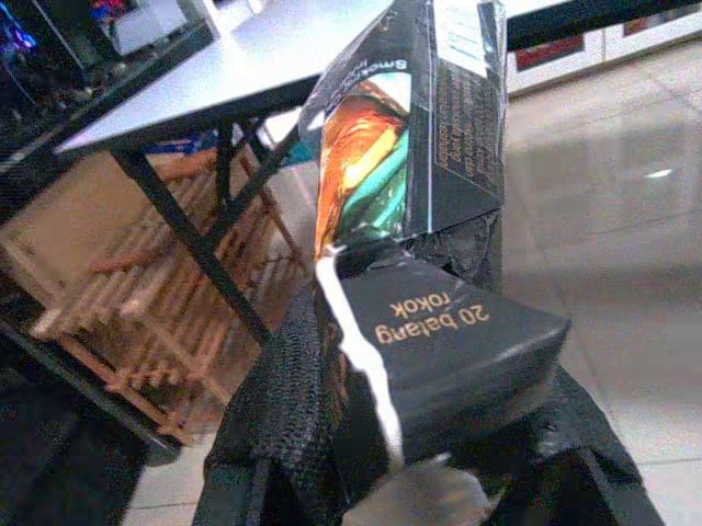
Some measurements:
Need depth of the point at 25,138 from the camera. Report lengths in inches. 36 inches
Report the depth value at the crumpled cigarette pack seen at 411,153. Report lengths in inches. 3 inches
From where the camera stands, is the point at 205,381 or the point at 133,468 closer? the point at 205,381
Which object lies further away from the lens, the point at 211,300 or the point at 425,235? the point at 211,300
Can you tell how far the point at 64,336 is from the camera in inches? 31 inches
